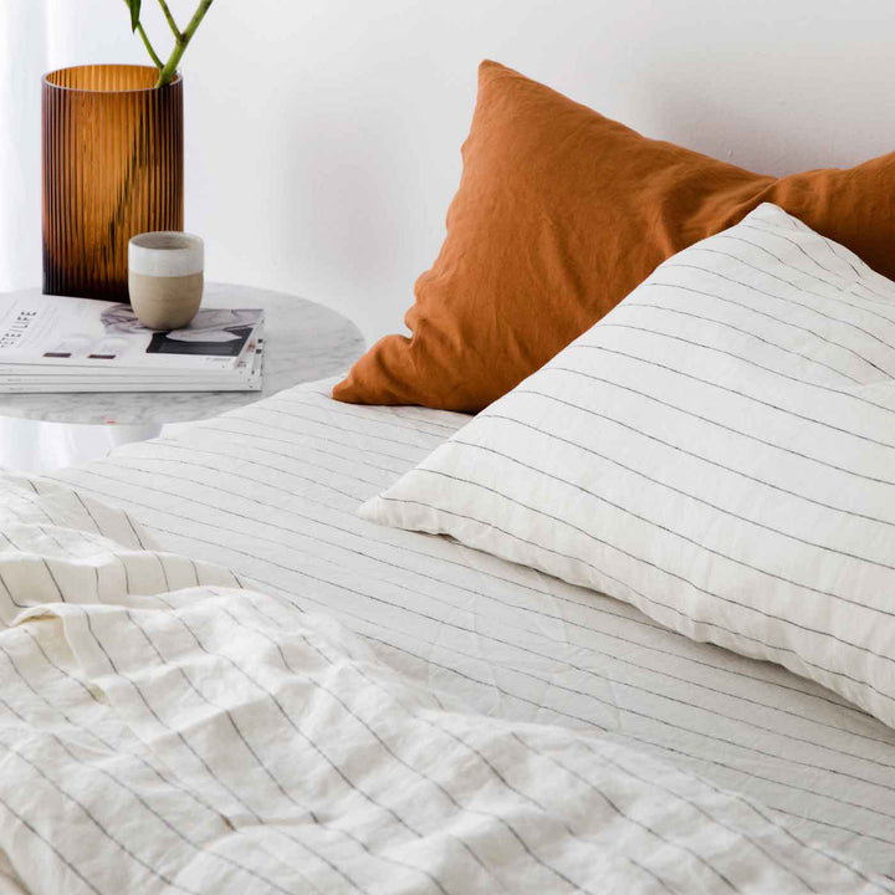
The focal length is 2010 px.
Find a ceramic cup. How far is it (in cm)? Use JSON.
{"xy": [165, 279], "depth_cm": 193.5}
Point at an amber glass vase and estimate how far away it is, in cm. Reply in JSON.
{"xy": [107, 172], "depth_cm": 201.6}
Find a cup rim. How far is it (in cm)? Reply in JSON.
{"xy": [178, 234], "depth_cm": 198.7}
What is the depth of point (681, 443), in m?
1.44
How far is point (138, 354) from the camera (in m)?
1.90
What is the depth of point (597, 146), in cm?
175.4
